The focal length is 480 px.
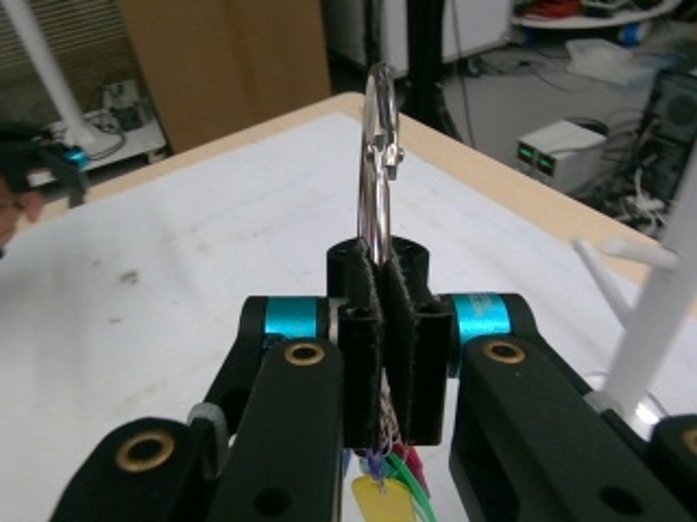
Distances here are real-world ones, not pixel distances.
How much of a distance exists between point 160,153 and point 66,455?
1784 mm

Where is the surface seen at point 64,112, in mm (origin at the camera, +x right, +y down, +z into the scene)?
(-1238, -650, 1988)

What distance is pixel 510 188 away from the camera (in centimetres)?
50.9

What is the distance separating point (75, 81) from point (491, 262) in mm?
2397

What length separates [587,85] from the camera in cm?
207.7

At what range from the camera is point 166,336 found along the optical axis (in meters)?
0.380

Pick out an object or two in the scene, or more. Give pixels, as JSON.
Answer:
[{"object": "large metal key ring", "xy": [377, 153]}, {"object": "tags", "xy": [386, 490]}]

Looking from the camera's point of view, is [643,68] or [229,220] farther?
[643,68]

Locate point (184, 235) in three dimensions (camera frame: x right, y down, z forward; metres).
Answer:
(-0.170, -0.026, 0.482)

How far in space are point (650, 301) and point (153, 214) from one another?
472mm

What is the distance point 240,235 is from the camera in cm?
47.1

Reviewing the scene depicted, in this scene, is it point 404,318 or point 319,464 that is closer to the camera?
point 319,464

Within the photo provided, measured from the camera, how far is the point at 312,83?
6.565 ft

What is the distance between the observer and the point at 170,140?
1.859 meters

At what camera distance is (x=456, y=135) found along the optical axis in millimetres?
1554

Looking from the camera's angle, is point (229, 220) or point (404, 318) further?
point (229, 220)

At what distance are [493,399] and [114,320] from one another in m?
0.404

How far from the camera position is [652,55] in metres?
2.168
